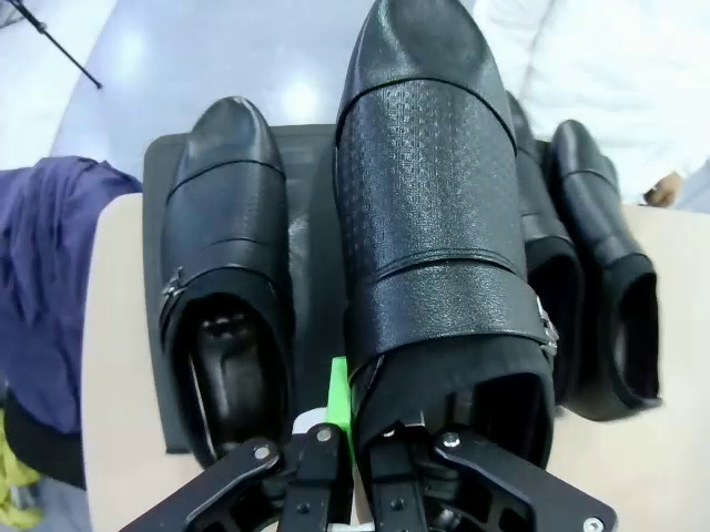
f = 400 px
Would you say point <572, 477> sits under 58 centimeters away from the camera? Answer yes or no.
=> yes
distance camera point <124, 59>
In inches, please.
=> approximately 61.5 inches
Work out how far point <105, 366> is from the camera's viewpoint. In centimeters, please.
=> approximately 33.8 centimeters
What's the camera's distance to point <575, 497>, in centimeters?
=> approximately 7.4 centimeters
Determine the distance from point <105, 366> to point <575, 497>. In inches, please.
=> approximately 15.8 inches
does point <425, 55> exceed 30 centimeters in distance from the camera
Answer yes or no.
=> no
